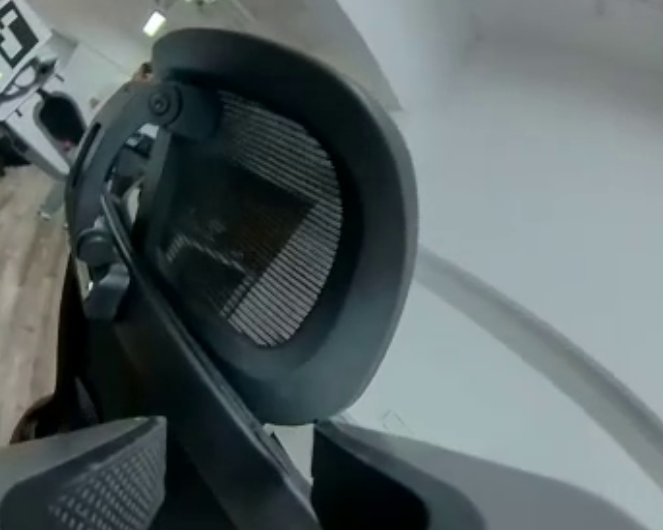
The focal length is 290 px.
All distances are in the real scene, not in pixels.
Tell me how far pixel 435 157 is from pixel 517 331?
103.0 centimetres

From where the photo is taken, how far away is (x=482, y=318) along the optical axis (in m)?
1.46

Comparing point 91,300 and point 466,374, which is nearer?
point 91,300

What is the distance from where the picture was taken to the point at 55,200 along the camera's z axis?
1819 mm

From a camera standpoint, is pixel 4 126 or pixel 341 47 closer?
pixel 4 126

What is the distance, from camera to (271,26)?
3.04 m

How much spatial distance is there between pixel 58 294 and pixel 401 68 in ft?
8.05

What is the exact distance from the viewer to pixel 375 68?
4.967ft

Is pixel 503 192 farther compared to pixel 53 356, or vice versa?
pixel 503 192

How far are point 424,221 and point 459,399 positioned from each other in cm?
91.1

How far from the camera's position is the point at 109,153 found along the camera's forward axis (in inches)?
5.06

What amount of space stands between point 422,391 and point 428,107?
5.690ft

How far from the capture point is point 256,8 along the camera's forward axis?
281.6cm

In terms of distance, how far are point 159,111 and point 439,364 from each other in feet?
5.21

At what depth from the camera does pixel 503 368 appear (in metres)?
1.32

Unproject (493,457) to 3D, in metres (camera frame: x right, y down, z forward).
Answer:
(0.779, 0.831, 1.161)

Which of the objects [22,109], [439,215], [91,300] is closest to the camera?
[91,300]

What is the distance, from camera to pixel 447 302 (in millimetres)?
1571

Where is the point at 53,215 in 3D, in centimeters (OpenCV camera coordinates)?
(-244.1, -49.9, 183.7)

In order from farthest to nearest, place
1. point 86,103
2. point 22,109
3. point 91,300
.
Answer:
point 86,103 > point 22,109 > point 91,300

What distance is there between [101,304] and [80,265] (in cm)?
2.8

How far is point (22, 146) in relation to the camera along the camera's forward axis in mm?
170

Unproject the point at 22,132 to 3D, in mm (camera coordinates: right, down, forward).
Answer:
(-278, -136, 163)
